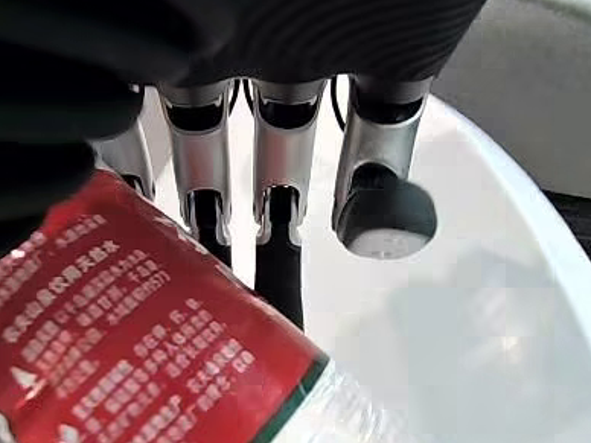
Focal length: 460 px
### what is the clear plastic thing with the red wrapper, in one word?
bottle

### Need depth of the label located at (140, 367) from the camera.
7.3 cm

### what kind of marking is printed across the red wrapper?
lines of pale chinese text

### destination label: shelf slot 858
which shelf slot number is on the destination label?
the destination label says shelf slot 858.

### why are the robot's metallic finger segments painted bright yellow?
they aren't yellow, the metallic finger segments are silver.

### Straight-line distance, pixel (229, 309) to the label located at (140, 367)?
1.8 cm

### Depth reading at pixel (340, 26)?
6.8 cm

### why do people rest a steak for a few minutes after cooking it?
resting helps the meat hold onto its juices when you cut it.

